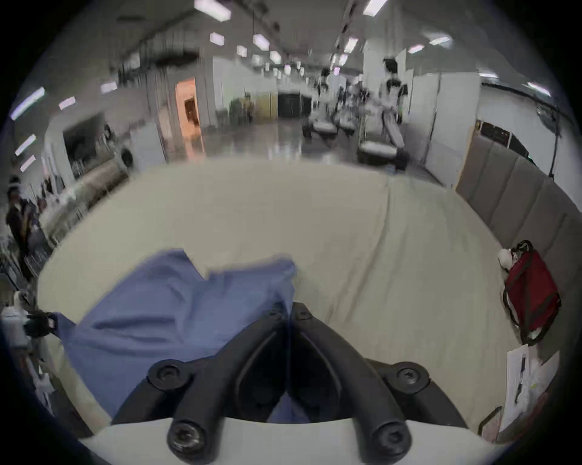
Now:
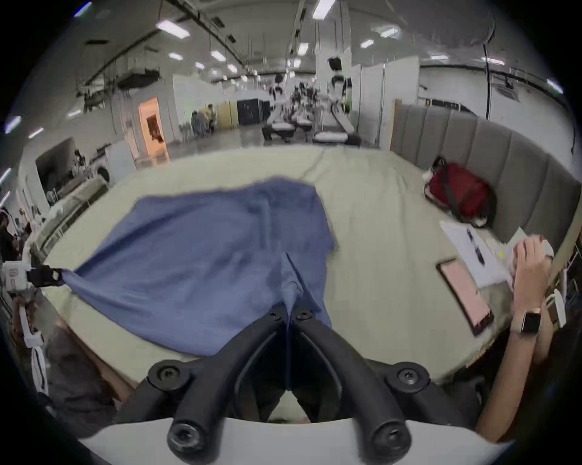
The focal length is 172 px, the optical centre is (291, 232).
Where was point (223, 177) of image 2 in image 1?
[248, 223]
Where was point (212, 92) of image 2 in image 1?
[253, 79]
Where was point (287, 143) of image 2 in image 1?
[328, 147]
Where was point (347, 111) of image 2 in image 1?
[400, 122]
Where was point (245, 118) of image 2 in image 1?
[285, 112]
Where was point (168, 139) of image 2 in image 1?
[203, 123]
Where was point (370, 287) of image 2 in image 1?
out of view
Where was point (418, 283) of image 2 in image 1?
out of view
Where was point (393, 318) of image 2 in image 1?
out of view
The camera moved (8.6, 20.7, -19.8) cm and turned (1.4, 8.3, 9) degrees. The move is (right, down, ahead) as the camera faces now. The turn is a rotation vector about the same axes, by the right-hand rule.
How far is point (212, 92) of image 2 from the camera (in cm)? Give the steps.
Match in image 1: (253, 79)
Lens distortion: too large to triangulate
Depth by eye ≈ 532.5 cm
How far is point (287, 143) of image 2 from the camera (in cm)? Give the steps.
Match in image 1: (328, 147)
Lens distortion: too large to triangulate
Depth by eye ≈ 312.5 cm
